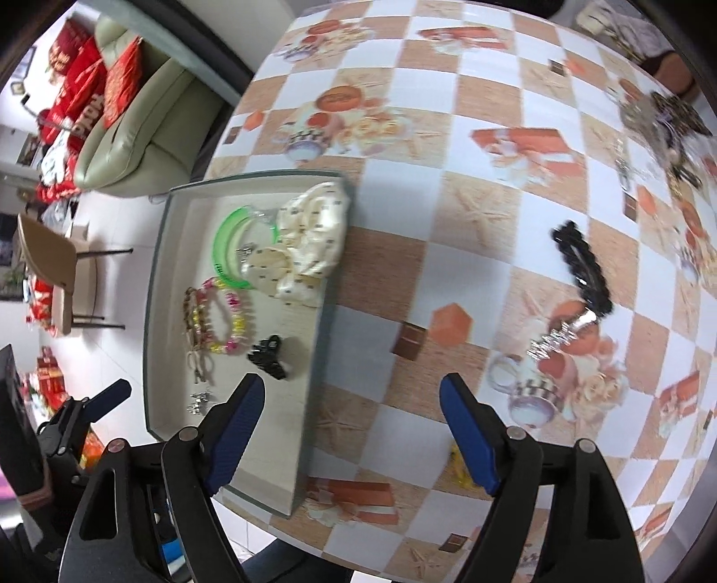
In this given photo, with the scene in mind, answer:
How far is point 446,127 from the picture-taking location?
0.635 ft

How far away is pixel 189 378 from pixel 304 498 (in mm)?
176

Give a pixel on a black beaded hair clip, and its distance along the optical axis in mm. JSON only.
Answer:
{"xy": [583, 265], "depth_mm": 153}

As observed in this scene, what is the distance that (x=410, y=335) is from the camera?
0.656 feet

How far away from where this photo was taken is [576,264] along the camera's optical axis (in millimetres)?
156

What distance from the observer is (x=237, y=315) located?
0.23 meters

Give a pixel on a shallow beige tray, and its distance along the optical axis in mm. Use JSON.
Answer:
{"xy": [161, 278], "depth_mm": 257}

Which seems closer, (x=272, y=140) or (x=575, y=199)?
(x=575, y=199)

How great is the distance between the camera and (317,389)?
207 millimetres

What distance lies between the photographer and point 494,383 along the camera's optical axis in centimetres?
17.9

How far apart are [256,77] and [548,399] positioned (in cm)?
48.3

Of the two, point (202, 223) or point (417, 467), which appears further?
point (202, 223)

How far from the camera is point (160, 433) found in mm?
249

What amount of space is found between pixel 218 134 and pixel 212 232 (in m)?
1.15

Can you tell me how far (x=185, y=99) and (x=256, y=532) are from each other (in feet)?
5.76

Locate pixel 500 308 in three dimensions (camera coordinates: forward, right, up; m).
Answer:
(0.180, 0.109, -0.002)

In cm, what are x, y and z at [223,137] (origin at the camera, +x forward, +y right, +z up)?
(26.8, -15.8, 21.0)

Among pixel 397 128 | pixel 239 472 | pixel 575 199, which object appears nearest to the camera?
pixel 575 199

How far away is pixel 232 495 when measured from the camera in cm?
24.1
